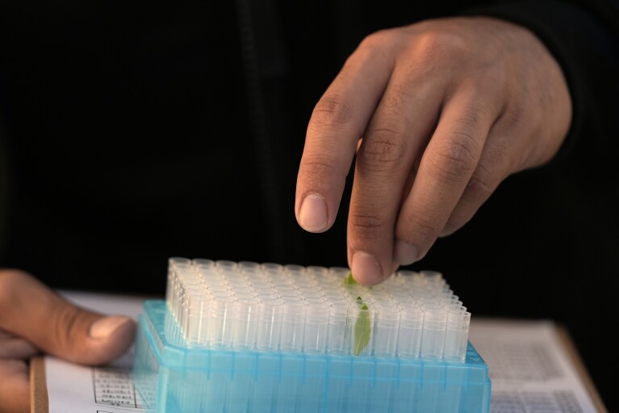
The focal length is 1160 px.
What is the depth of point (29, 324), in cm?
49.3
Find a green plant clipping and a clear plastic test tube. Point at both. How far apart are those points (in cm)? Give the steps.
Green plant clipping: at (361, 330), depth ≈ 43.6 cm
Clear plastic test tube: at (411, 331), depth ≈ 43.9 cm
Offset in the image plane ≈ 1.9 cm
Depth offset = 43.9 - 43.6 = 0.3 cm
Total distance = √(offset in the image plane² + depth offset²) = √(1.9² + 0.3²) = 1.9 cm
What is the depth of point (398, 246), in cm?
46.7
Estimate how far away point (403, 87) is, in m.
0.468
